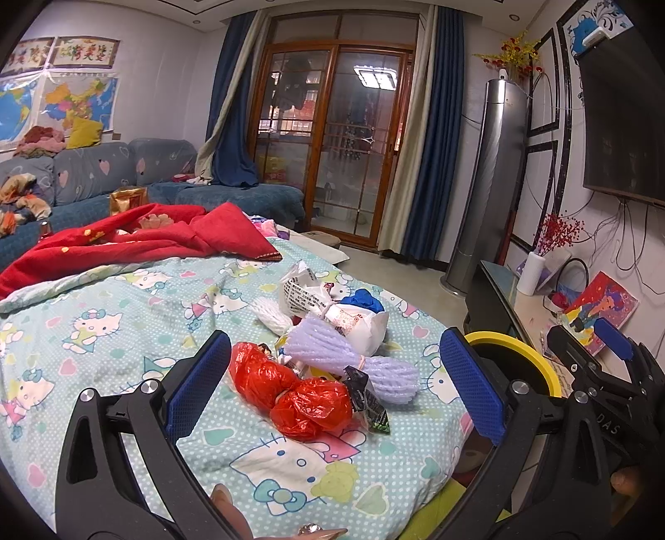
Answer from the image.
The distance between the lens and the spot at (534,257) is 35.6 inches.
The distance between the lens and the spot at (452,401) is 10.0 inches.
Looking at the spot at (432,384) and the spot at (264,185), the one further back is the spot at (264,185).
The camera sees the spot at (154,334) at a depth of 11.0 inches.
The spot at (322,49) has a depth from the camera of 78.9 inches.
